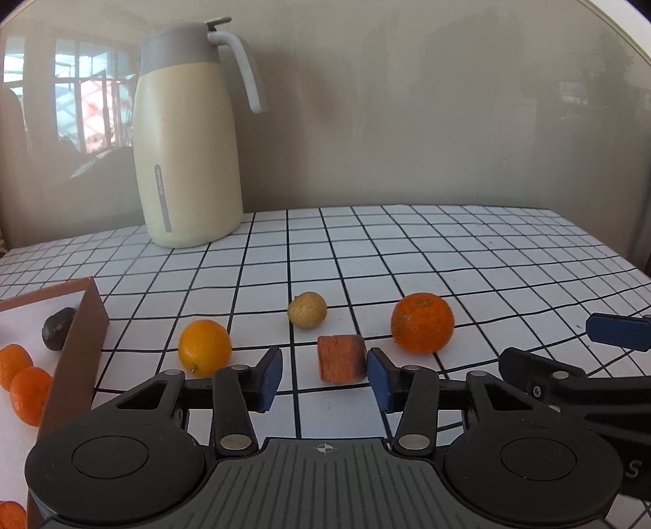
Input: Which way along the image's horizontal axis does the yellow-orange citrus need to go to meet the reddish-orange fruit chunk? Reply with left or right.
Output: Right
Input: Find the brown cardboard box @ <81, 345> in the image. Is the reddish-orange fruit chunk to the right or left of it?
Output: Right
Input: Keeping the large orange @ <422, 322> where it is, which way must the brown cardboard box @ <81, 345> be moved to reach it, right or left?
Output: Right
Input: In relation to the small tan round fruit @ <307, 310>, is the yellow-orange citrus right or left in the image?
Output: Left
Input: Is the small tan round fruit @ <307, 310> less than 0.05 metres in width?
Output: Yes
